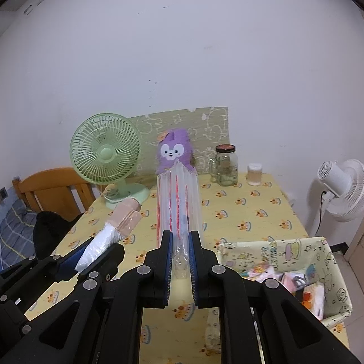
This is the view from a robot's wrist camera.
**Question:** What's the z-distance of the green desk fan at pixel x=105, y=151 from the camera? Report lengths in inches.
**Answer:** 17.2 inches.

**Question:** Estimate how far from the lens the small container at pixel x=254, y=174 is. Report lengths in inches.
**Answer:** 23.2 inches.

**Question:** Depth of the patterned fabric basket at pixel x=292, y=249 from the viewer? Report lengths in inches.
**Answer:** 8.9 inches.

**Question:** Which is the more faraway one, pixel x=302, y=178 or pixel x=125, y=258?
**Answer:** Pixel x=302, y=178.

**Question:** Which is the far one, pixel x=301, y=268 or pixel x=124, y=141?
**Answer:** Pixel x=124, y=141.

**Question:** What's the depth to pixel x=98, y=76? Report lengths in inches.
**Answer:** 23.3 inches.

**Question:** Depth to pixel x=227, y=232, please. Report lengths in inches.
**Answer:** 16.0 inches.

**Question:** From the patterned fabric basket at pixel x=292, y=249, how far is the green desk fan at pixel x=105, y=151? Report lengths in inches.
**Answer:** 19.2 inches.

